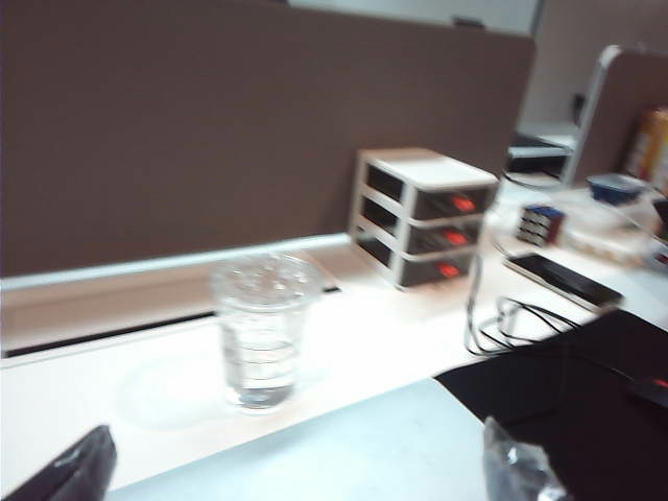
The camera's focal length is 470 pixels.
Which has the larger depth value, the laptop lid at pixel [346, 449] or the spot at pixel [398, 292]?
Answer:
The spot at pixel [398, 292].
Distance from the cup at pixel [261, 328] to the laptop lid at pixel [346, 449]? Roughly is fine.
Answer:
4 inches.
Measured from the camera, is the spot at pixel [574, 199] farther than the cup at pixel [261, 328]? True or false?
Answer:
True.
If I'm looking through this camera, how far away is the spot at pixel [609, 252]? Roughly is fine.
Answer:
32 inches.
From the camera's point of view, how much farther is the spot at pixel [533, 25] than the spot at pixel [162, 387]? Roughly is fine.
Answer:
27 inches.
What depth would a depth sensor at the camera report for the spot at pixel [224, 296]? Roughly is fine.
Answer:
14 inches.
From where this photo was taken, how far away is the spot at pixel [520, 332]? Roughly is fine.
Answer:
23 inches.
